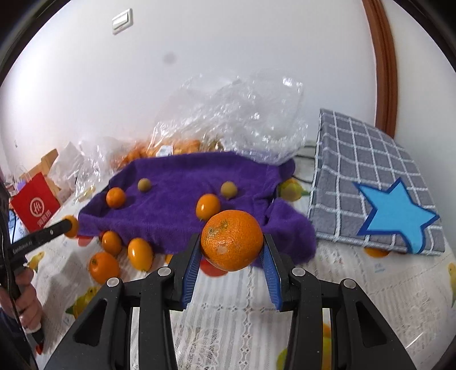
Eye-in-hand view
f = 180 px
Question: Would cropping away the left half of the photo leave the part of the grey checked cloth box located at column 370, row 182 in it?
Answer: yes

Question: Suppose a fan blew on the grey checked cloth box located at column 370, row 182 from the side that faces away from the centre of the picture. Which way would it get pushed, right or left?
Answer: left

